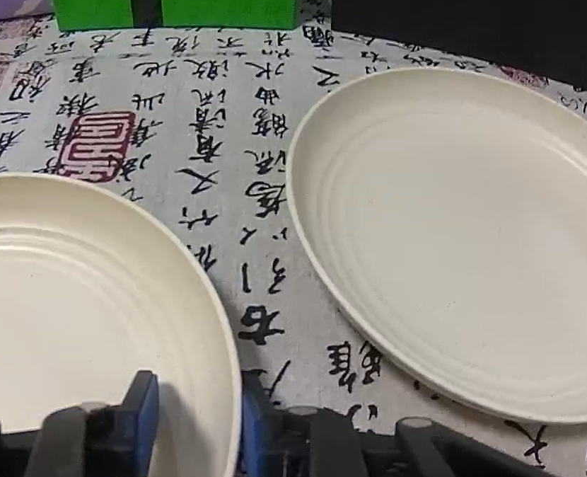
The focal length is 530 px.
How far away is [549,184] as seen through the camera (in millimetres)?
269

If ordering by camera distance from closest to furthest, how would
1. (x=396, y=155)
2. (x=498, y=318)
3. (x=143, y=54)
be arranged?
1. (x=498, y=318)
2. (x=396, y=155)
3. (x=143, y=54)

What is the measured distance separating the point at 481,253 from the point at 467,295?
0.027 m

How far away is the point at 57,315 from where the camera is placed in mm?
173

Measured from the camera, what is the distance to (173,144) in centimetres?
26.4

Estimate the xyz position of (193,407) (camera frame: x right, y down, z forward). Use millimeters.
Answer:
(-28, 49, 146)

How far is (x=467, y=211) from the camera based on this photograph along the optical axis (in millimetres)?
251

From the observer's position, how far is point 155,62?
1.005ft

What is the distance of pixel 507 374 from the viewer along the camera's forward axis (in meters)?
0.193

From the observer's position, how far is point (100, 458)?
0.088 metres

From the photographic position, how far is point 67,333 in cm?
16.6

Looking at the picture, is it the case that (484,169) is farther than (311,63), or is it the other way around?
(311,63)

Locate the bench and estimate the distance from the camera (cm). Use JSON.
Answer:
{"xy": [167, 120], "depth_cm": 27.6}

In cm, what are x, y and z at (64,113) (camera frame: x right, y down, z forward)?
(-13.0, -7.4, 27.6)

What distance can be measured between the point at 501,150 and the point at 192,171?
17.2cm

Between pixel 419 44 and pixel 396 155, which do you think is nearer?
pixel 396 155

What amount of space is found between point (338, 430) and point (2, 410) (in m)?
0.116

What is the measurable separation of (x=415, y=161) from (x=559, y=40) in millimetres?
179
